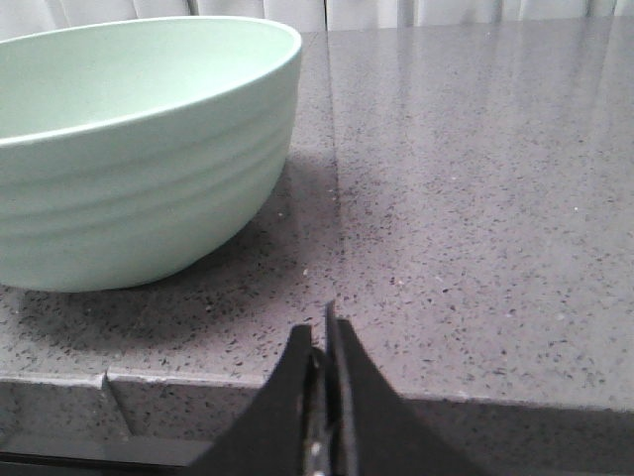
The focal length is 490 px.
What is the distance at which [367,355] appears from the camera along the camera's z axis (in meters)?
0.096

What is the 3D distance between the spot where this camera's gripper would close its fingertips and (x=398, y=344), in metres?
0.082

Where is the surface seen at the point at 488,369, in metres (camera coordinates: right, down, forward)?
(0.064, 0.052, 0.179)

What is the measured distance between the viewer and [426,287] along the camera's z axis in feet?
0.719

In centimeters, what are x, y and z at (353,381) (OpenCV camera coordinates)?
(0.7, 2.7, 8.5)

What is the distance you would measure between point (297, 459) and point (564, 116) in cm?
38.1

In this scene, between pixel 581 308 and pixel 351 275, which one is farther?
pixel 351 275

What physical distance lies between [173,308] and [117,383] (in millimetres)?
40

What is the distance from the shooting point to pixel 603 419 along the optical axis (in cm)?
16.4

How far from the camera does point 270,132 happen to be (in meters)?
0.188

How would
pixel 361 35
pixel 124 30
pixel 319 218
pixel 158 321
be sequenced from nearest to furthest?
pixel 158 321
pixel 319 218
pixel 124 30
pixel 361 35

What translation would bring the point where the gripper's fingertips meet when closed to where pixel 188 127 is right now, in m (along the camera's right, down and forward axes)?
(-0.042, -0.063, 0.036)

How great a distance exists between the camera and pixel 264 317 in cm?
20.9

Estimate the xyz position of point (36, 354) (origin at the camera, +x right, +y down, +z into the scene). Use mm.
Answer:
(-114, 52, 202)

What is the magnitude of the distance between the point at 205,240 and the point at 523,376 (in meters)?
0.129

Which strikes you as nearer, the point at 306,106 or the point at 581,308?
the point at 581,308

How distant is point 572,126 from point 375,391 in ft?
1.116

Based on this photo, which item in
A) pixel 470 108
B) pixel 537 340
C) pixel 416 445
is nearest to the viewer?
pixel 416 445

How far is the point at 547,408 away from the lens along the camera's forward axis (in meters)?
0.165

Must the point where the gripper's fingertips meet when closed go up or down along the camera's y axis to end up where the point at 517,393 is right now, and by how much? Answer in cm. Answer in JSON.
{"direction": "down", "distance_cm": 2.5}

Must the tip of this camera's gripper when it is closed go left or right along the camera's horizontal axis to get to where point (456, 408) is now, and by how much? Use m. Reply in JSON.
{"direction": "right", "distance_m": 0.047}

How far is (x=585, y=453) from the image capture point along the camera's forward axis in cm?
17.2

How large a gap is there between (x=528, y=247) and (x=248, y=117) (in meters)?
0.152

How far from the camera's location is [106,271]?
178 millimetres

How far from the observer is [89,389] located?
189 mm

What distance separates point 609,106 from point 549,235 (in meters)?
0.201
